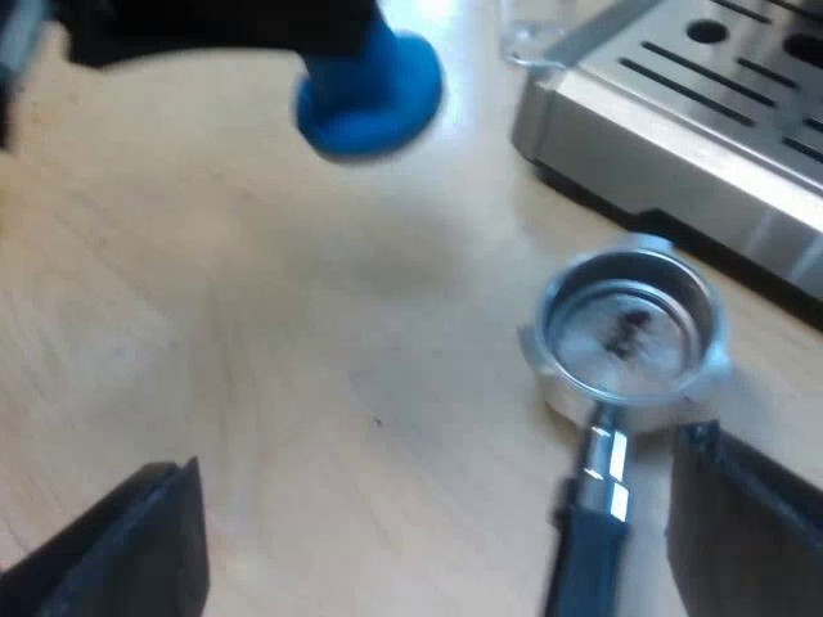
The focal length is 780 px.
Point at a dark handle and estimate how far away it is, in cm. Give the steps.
Position in the image: (584, 579)
Endpoints: (556, 560), (616, 569)
Apparent size = √((616 − 556)² + (569 − 560)²) = 61 px
Actual size ≈ 1.8 cm
Distance from the camera = focal length × actual size / apparent size = 780 × 1.8 / 61 = 23.0 cm
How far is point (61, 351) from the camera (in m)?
0.345
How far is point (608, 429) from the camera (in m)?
0.257
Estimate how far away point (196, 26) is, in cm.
20.8
